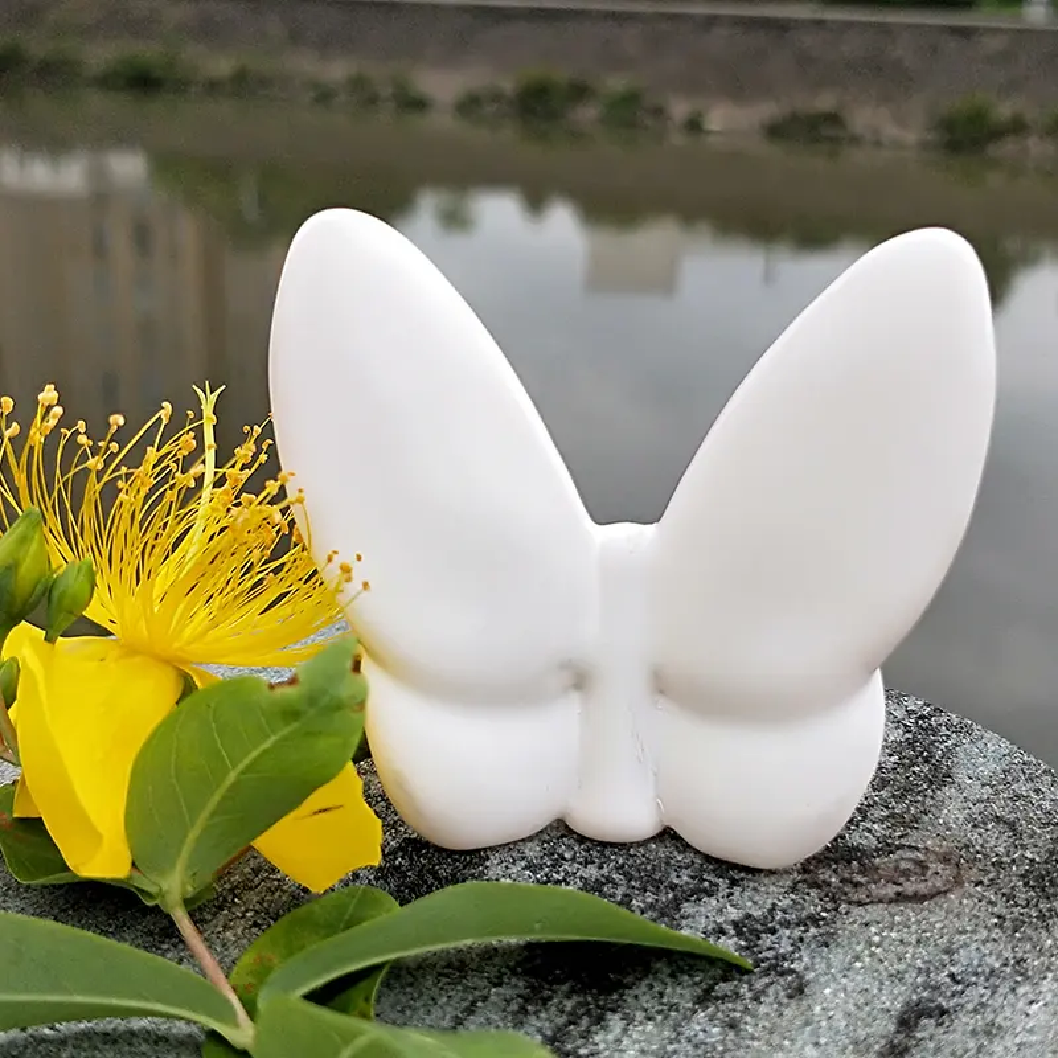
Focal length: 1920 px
Query: How far into the scene is the white ceramic sculpture, counting from the camera? No need to be exact. Tell me briefly.
Result: It's roughly 19cm from the lens.
Query: How far into the scene is the plant stem at <210, 966>, counting from the camera? No need to be exact. Tell me briefly.
Result: It's roughly 16cm from the lens.
Query: How far into the scene is the yellow flower petal at <87, 741>, counting from the camera? No need to be exact. Tell me briefly.
Result: It's roughly 17cm from the lens.
Query: How far into the scene is the green leaf at <480, 926>, counting from the camera? No need to be exact. Tell me briefly.
Result: It's roughly 17cm from the lens.
Query: How far into the scene is pixel <790, 899>, counting from the camera? No need to be exact. Tell me briefly.
Result: It's roughly 19cm from the lens.
Query: How far into the scene is pixel <738, 631>, counting from the camera? No need to be exact. Tell me briefly.
Result: It's roughly 18cm from the lens.
Query: Quick one: depth of pixel <50, 590>? No need to be exact. Tell me briefly.
Result: About 17cm.
Query: camera to pixel <622, 595> distance pls
No need to be exact. Tell me briefly.
Result: Its depth is about 19cm.
